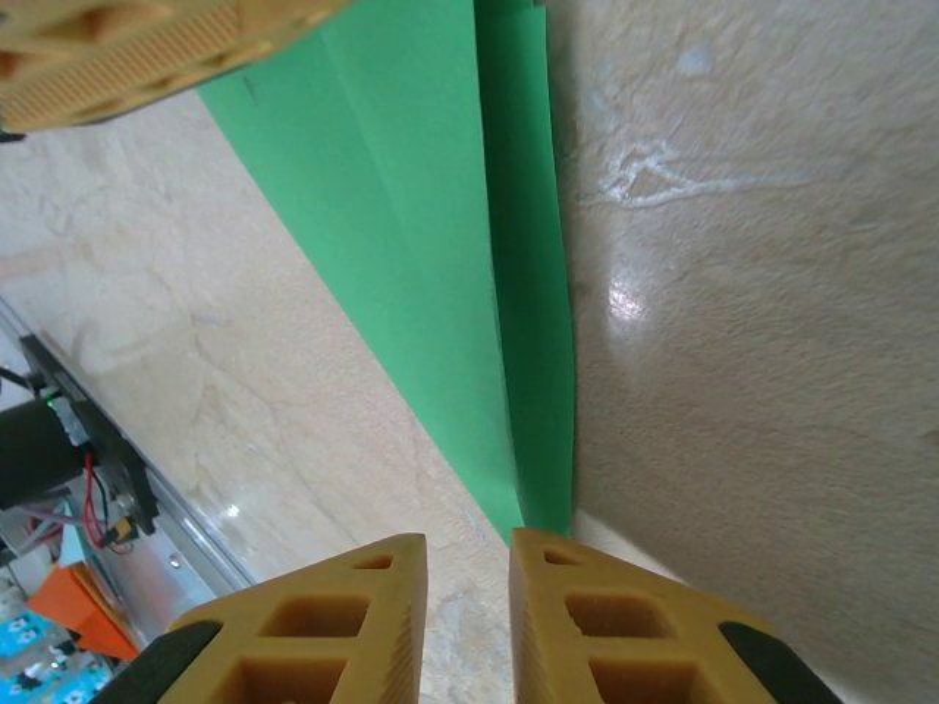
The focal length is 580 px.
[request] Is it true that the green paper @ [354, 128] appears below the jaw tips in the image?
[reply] No.
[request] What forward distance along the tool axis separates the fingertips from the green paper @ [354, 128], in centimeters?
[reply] Approx. 3.8cm.
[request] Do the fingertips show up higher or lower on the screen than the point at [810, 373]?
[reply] Lower.
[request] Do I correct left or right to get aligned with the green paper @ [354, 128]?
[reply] Left.
